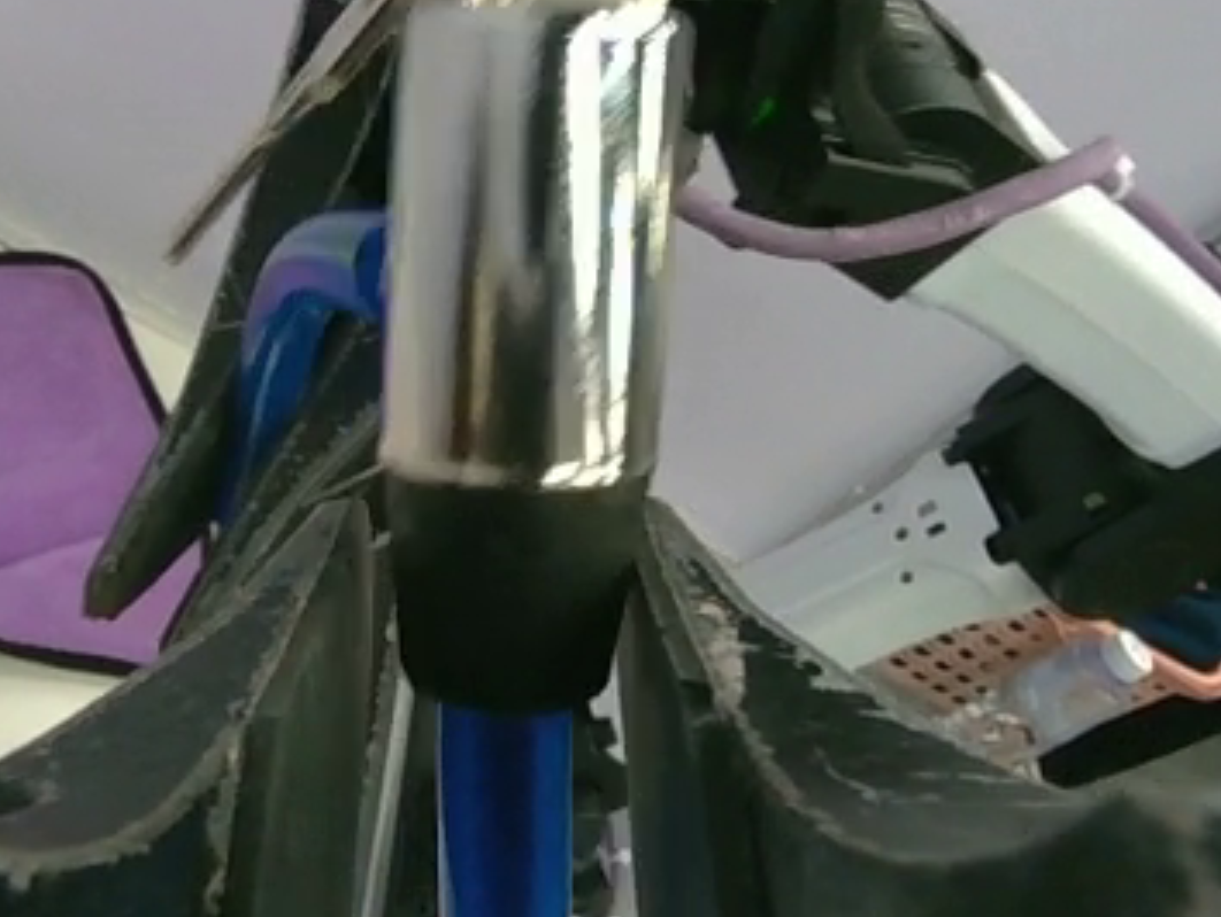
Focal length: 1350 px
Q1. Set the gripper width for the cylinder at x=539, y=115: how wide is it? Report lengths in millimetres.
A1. 24 millimetres

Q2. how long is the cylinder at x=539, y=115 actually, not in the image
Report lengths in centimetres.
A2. 4.0 centimetres

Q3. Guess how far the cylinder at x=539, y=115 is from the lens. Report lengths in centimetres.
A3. 11.0 centimetres

